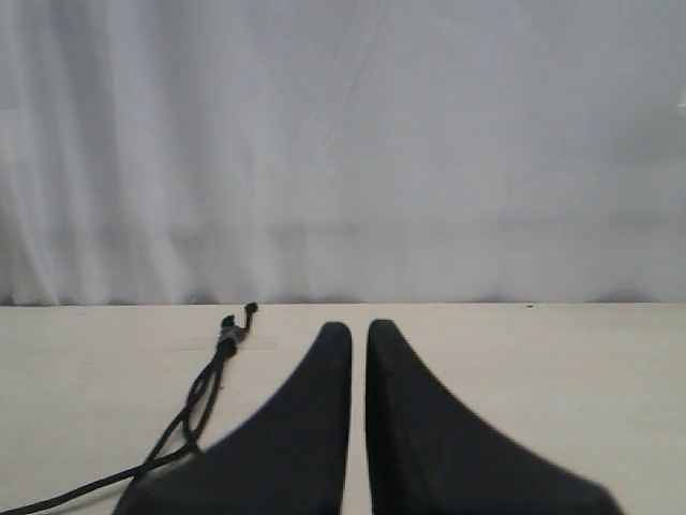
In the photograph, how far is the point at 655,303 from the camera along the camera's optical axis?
27.73 inches

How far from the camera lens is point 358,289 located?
756 millimetres

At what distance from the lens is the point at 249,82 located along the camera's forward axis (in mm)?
683

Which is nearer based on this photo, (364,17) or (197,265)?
(364,17)

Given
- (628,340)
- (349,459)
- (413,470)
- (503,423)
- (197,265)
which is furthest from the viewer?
(197,265)

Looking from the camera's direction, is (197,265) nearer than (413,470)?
No

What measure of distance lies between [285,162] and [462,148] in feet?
0.77

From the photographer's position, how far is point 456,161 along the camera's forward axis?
2.239ft

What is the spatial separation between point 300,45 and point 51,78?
1.118ft

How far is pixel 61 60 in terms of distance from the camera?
70.4 centimetres

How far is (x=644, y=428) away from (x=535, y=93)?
1.267ft

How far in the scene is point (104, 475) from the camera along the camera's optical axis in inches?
17.84

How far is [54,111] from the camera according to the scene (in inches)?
28.61

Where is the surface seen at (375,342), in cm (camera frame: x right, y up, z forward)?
(0.7, -2.1, 10.4)

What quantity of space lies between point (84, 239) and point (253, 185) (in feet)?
0.90

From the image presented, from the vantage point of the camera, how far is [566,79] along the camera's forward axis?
637 millimetres

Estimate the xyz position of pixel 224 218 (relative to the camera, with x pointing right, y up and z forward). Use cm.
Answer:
(-16.6, 2.5, 74.7)

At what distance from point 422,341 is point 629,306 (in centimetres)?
28.7

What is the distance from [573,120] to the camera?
65.0cm

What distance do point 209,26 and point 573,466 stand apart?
618mm

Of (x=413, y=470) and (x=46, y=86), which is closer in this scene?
(x=413, y=470)

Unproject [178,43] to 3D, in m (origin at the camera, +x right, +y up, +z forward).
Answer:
(-0.208, 0.246, 0.678)

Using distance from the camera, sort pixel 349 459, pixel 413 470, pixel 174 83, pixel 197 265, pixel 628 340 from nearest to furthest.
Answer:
pixel 413 470 → pixel 349 459 → pixel 628 340 → pixel 174 83 → pixel 197 265
